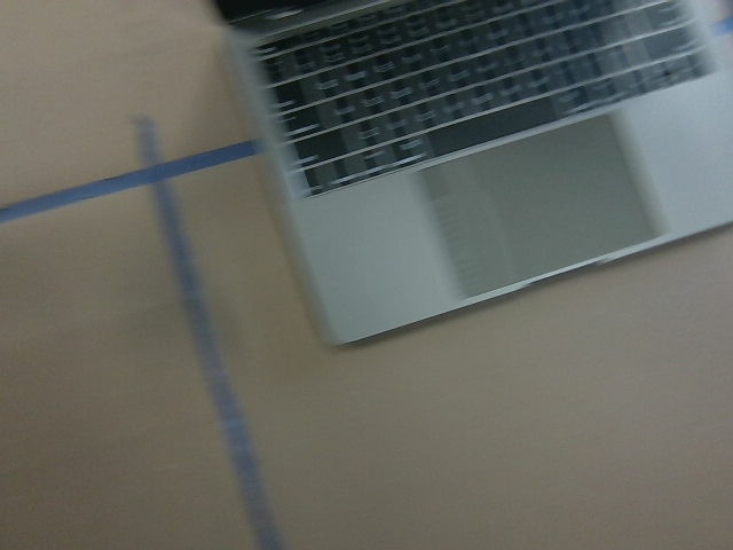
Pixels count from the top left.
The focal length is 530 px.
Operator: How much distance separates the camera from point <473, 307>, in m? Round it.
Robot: about 0.33 m
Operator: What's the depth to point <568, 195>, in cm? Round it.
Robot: about 34 cm
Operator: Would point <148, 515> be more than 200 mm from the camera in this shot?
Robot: yes
